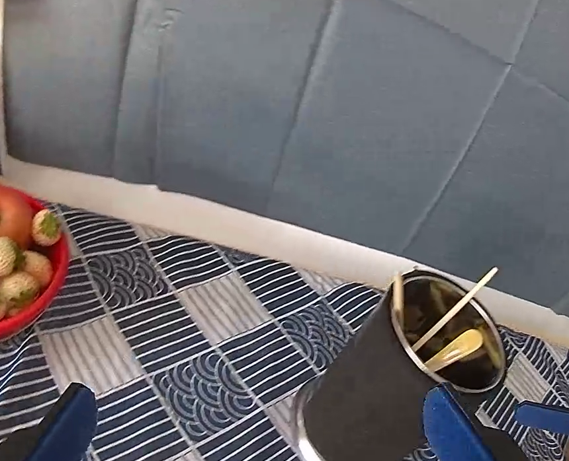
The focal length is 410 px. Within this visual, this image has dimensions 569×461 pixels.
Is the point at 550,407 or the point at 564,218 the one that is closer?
the point at 550,407

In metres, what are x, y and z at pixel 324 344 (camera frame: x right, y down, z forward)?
(0.043, 0.119, 0.414)

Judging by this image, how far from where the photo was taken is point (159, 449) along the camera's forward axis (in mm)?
276

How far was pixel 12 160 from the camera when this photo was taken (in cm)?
48.6

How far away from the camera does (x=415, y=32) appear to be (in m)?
0.371

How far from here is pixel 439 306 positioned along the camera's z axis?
0.299m

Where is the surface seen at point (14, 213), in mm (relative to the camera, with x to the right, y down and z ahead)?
(-231, -20, 297)

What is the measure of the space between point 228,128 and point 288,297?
204mm

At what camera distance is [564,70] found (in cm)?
37.0

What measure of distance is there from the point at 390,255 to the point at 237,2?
38.2 cm

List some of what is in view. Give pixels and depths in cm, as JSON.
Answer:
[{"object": "black cup", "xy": [374, 391], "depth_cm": 24.7}, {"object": "blue patterned tablecloth", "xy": [187, 345], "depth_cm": 36.2}, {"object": "grey backdrop", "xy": [391, 61], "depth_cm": 39.4}]

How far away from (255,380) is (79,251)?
0.226m

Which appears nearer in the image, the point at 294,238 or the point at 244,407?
the point at 244,407

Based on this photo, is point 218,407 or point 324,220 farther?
point 324,220

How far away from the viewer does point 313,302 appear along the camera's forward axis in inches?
17.95

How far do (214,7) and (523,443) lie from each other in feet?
1.993

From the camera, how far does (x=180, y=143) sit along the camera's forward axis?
0.470 meters

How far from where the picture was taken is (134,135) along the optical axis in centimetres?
46.4
